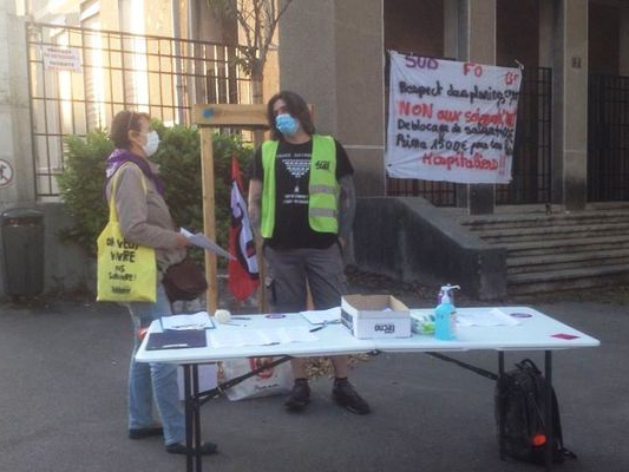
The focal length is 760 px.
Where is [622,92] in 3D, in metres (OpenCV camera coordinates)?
(5.43, -2.53, 13.43)

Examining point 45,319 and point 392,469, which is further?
point 45,319

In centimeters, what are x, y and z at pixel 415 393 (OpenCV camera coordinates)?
(73, 113, 547)

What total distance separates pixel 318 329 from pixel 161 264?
3.54 ft

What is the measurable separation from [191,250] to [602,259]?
5.61 metres

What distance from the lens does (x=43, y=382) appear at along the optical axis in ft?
18.9

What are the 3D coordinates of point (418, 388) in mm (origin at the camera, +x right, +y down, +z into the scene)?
(760, 1118, 5589)

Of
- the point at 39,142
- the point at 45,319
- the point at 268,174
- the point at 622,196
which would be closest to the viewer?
the point at 268,174

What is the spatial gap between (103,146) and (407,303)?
3.75m

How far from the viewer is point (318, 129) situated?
33.0ft

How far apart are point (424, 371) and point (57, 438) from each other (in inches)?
111

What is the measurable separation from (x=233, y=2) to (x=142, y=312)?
294 centimetres

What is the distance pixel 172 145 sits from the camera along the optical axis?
337 inches

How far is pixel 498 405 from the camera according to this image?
164 inches

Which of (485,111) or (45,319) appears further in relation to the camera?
(485,111)

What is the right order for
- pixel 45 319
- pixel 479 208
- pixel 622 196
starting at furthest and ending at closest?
pixel 622 196
pixel 479 208
pixel 45 319

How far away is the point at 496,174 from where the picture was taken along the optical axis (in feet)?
36.6

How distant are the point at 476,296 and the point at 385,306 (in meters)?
4.99

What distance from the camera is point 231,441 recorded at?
4522mm

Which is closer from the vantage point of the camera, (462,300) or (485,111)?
(462,300)

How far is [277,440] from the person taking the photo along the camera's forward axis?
179 inches

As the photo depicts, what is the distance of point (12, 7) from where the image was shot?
28.3 feet

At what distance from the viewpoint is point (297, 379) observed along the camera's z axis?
510cm
